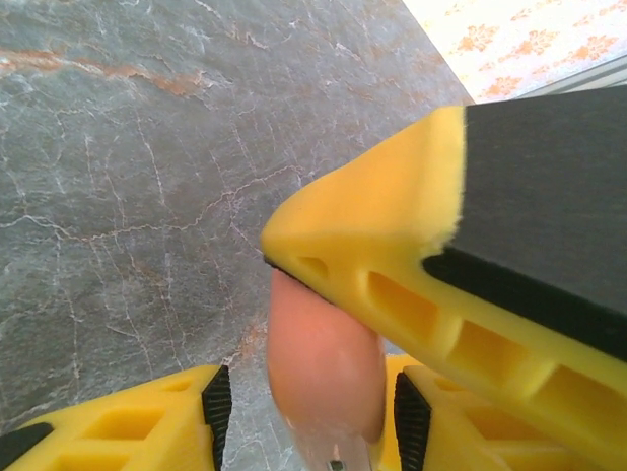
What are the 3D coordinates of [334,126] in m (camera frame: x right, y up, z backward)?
(0.012, 0.065, -0.239)

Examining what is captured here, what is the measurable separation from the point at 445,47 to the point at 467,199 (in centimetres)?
58.7

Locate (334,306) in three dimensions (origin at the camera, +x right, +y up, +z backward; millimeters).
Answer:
(3, -12, -67)

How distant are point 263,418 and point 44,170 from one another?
0.109 meters

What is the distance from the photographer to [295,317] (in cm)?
6.8

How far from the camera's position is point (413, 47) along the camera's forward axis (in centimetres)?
41.6

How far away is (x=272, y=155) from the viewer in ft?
0.608

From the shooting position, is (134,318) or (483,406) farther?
(134,318)

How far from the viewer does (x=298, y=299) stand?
69 millimetres

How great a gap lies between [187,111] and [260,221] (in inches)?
2.04

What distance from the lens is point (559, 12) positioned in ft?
1.678

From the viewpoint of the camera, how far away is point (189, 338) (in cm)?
12.9

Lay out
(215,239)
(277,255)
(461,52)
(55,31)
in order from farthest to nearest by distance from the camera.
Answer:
(461,52) > (215,239) > (55,31) > (277,255)

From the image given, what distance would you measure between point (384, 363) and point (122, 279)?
0.082m

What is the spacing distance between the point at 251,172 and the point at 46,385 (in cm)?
10.6

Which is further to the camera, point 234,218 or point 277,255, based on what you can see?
point 234,218

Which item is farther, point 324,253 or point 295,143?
point 295,143

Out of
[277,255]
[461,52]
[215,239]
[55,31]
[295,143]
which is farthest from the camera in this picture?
[461,52]

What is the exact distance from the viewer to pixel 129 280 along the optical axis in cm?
11.7

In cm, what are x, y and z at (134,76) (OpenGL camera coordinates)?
(-6.1, 5.4, -13.4)

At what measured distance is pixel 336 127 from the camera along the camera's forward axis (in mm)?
241

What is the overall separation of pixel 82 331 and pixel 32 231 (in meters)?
0.029

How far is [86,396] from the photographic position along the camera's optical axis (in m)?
0.101
